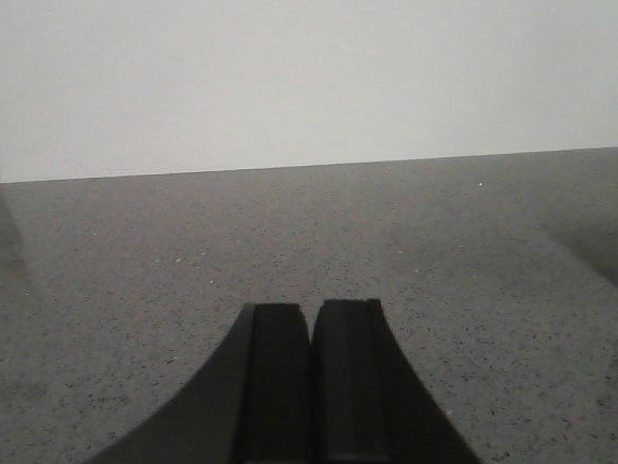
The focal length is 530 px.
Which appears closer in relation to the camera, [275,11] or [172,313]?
[172,313]

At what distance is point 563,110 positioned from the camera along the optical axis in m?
0.696

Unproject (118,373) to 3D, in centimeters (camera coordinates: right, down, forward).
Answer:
(-11.0, 8.1, 31.4)

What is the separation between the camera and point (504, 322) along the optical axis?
0.348 metres

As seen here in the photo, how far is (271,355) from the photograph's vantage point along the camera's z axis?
9.8 cm

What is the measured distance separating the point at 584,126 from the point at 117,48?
607 millimetres

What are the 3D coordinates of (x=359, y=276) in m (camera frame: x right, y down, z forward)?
(0.039, 0.034, 0.413)

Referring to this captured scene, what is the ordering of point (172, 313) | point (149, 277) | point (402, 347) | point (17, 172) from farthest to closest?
point (17, 172) > point (149, 277) > point (172, 313) > point (402, 347)

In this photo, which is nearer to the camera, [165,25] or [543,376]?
[543,376]

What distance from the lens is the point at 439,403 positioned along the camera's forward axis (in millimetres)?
282

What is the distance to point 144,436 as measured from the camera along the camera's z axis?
7.3cm

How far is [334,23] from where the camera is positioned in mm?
639

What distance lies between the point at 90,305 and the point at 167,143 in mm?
346

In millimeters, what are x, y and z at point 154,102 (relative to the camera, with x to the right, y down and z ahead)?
(-195, -163, 666)

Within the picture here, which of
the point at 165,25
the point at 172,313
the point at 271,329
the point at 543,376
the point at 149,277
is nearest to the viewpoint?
the point at 271,329

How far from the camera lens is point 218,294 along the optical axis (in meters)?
0.393

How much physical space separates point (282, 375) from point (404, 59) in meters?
0.629

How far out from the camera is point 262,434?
0.077 meters

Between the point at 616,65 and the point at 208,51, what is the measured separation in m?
0.519

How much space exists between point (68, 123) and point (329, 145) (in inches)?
13.13

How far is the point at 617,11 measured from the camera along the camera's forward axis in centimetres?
64.8

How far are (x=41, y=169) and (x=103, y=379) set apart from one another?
474mm

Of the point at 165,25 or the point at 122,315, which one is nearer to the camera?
the point at 122,315
